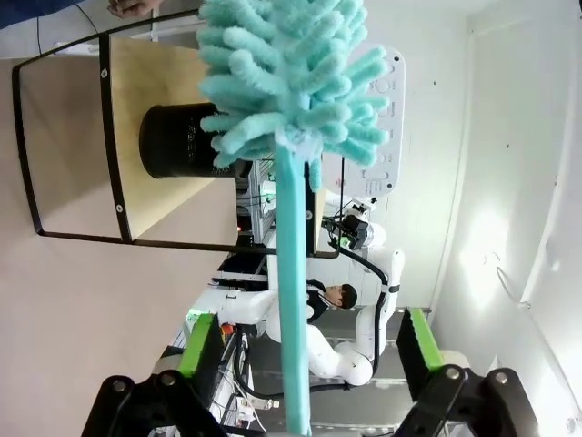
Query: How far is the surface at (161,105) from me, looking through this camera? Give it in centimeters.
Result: 33.2 cm.
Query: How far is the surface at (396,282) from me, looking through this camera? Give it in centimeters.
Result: 103.9 cm.
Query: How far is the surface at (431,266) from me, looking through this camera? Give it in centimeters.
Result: 368.6 cm.
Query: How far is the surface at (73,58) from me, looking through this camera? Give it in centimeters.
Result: 34.2 cm.
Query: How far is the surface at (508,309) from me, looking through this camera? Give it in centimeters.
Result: 207.5 cm.
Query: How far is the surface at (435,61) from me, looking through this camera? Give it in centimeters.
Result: 285.8 cm.
